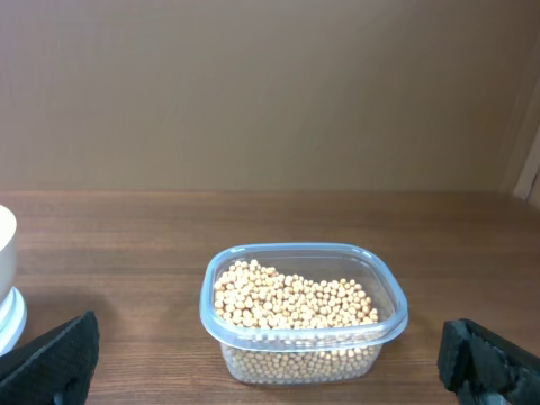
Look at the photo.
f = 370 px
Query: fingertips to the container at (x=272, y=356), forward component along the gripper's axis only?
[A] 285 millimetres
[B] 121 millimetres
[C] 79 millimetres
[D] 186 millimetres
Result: [B] 121 millimetres
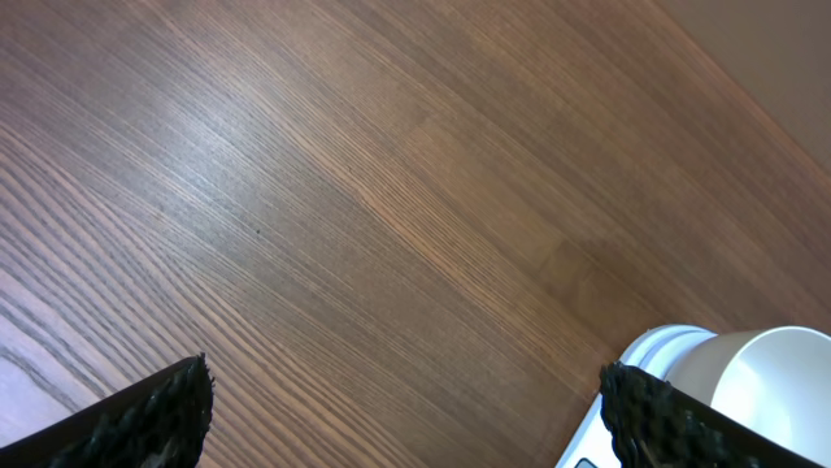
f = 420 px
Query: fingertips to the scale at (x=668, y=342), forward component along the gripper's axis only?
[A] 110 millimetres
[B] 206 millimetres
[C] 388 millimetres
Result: [B] 206 millimetres
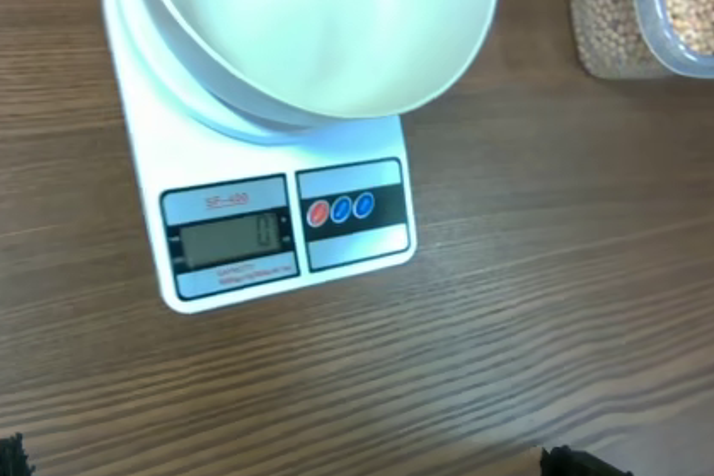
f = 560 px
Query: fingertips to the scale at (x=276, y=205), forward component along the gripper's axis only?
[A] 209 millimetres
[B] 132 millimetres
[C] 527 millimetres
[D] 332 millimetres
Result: [A] 209 millimetres
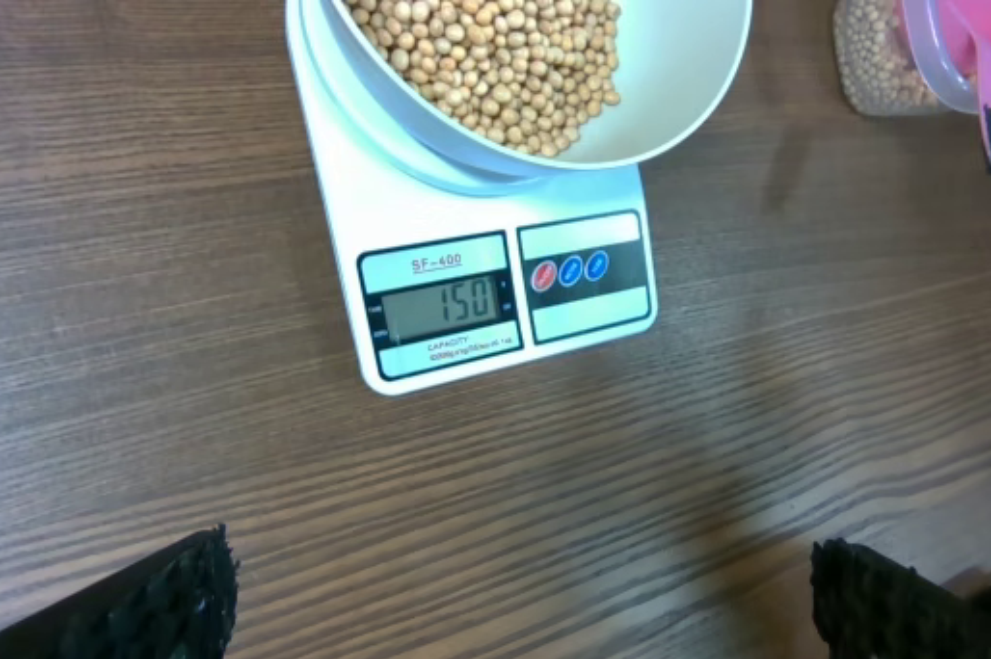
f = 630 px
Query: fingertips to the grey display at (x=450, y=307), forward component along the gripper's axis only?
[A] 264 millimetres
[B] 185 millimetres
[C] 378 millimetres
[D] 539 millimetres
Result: [B] 185 millimetres
